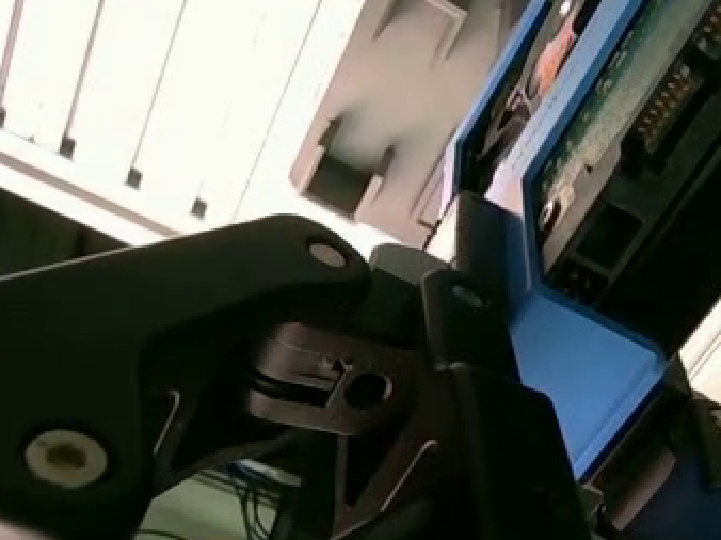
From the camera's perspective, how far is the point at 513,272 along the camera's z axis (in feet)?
0.440

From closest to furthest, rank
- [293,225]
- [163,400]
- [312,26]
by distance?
1. [163,400]
2. [293,225]
3. [312,26]

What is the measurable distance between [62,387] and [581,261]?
0.256 ft

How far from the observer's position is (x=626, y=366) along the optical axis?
124 mm

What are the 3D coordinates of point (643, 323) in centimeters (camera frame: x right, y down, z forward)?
(4.4, 0.8, 12.7)

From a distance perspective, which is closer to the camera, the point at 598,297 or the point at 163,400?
the point at 163,400

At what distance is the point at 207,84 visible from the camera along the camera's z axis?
0.487 m

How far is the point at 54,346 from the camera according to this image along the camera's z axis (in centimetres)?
8.1

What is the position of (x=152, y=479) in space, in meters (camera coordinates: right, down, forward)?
(-0.018, 0.018, 0.074)

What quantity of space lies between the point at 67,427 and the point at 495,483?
3.9cm

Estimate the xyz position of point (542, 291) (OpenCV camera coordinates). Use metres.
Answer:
(0.027, 0.003, 0.123)

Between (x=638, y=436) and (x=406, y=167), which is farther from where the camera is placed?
(x=406, y=167)

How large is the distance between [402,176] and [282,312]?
38.4cm

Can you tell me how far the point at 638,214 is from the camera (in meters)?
0.122

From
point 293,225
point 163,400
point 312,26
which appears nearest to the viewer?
point 163,400

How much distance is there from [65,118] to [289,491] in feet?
3.304

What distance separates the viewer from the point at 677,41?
0.386 feet

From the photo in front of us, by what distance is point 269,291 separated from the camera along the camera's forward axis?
0.326ft

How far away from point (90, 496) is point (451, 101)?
0.409m

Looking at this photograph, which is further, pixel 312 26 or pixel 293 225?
pixel 312 26

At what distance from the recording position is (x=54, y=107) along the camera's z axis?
1.668 feet

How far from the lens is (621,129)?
125 mm

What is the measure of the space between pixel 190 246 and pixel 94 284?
1.4 cm
